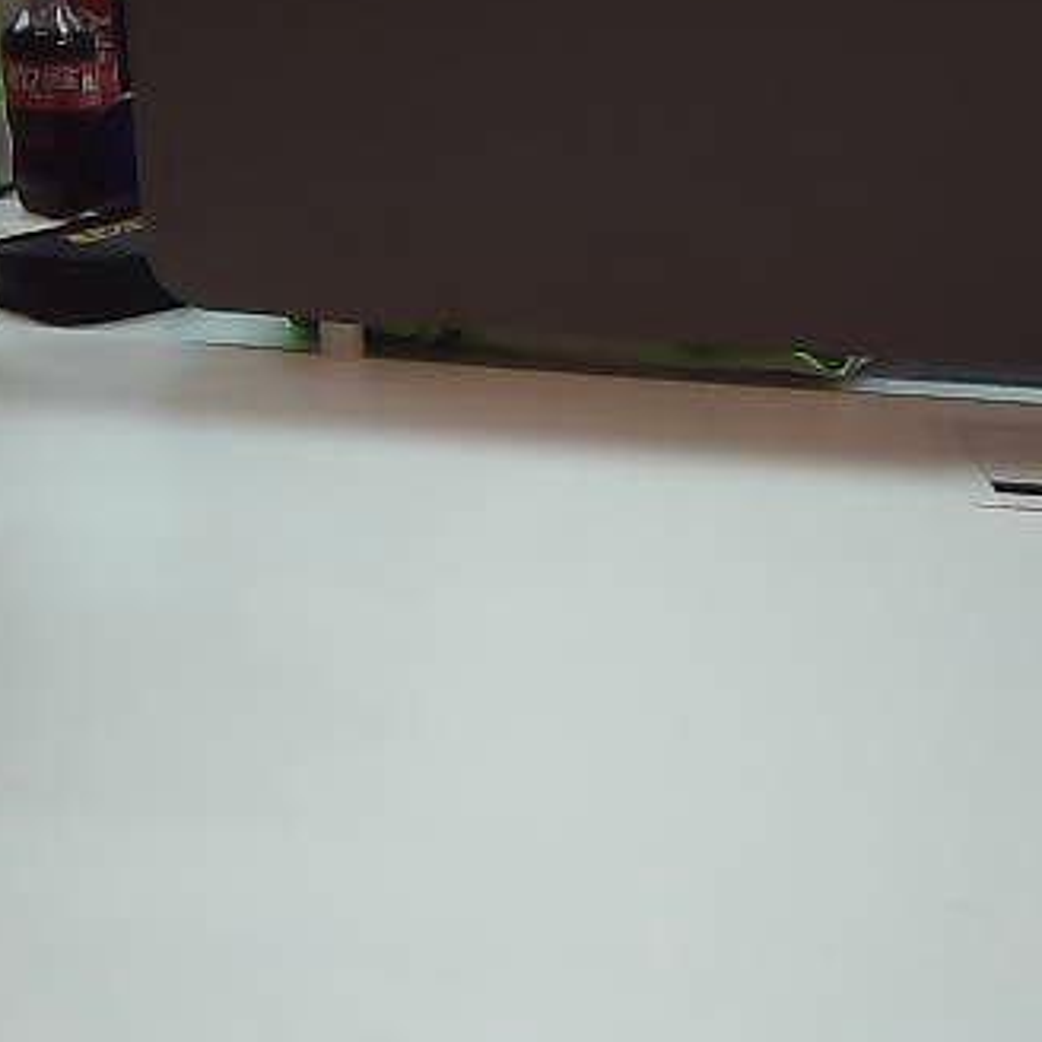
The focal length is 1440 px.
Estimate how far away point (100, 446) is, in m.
0.640
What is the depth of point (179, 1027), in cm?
32.9
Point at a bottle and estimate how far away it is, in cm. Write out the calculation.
Location: (58, 87)
Edges: (8, 88), (106, 78)
Size in the image = √((106 − 8)² + (88 − 78)²) = 99 px
True size ≈ 6.5 cm
Depth = focal length × true size / size in the image = 1440 × 6.5 / 99 = 94.5 cm
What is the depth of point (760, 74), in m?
0.675
